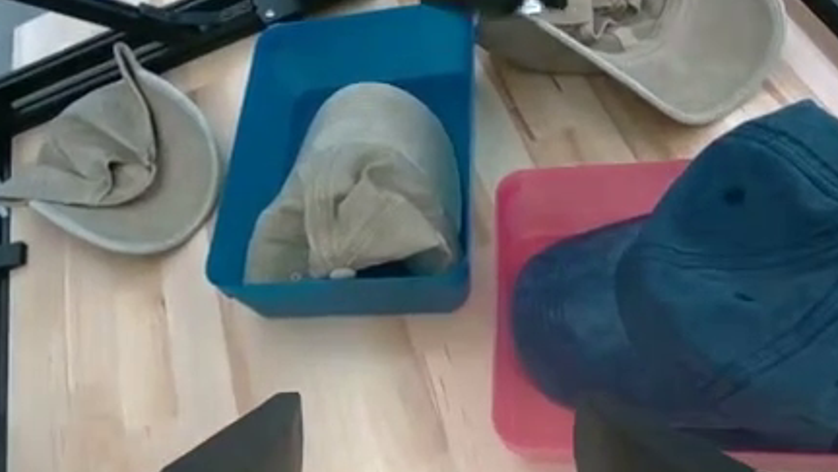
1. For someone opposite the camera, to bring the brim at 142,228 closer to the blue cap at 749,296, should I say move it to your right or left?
Left.
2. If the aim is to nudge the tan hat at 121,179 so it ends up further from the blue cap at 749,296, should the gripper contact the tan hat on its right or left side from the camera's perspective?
Right.
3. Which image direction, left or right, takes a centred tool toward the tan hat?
Left.
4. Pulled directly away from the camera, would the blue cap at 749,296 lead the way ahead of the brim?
No.
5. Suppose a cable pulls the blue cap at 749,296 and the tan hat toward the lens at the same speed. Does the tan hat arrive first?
No.
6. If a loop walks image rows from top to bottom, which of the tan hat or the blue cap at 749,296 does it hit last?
The blue cap.
